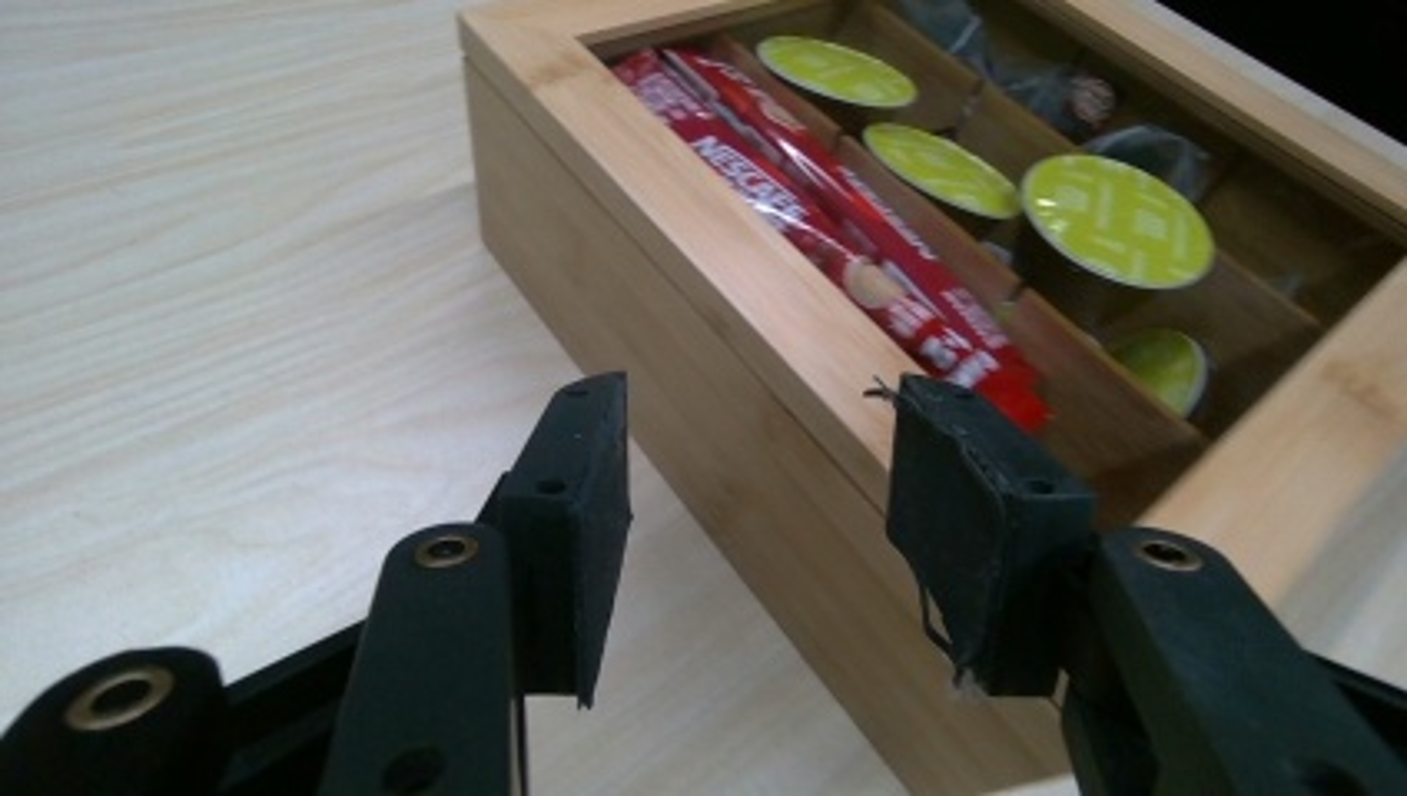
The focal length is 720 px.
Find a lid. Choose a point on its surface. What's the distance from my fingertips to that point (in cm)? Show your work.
Where the fingertips would meet: pixel (768, 439), depth ~ 11.2 cm
Lid: pixel (1106, 210), depth ~ 19.9 cm
Forward = object depth - fingertip depth = 19.9 - 11.2 = 8.7 cm
Right of the fingertips ~ 10.3 cm
Down from the fingertips ~ -5.9 cm
Total distance = sqrt(forward**2 + right**2 + down**2) = sqrt(8.7**2 + 10.3**2 + (-5.9)**2) = 14.7 cm
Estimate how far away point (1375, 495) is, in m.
0.265
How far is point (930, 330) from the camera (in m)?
0.163
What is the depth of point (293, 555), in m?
0.191
